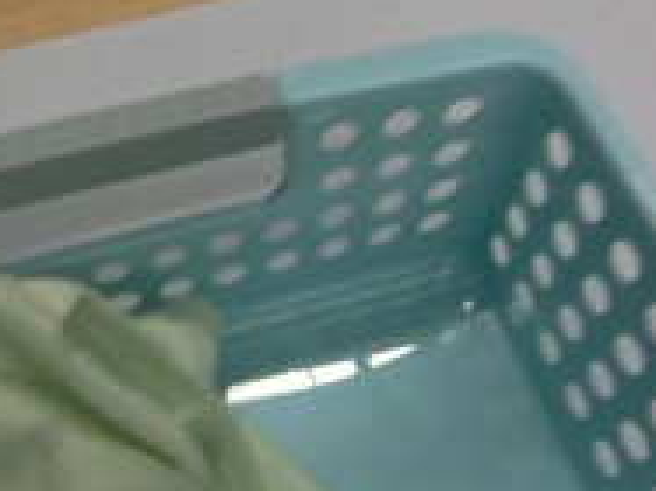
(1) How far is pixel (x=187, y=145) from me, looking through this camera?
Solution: Estimated at 7 inches.
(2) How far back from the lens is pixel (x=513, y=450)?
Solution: 8 inches, roughly.
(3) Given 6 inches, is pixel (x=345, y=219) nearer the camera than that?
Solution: no
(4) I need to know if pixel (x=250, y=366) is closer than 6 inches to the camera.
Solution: no
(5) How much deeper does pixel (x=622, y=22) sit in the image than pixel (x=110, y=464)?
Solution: That's about 6 inches.
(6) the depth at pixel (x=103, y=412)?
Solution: Estimated at 6 inches.
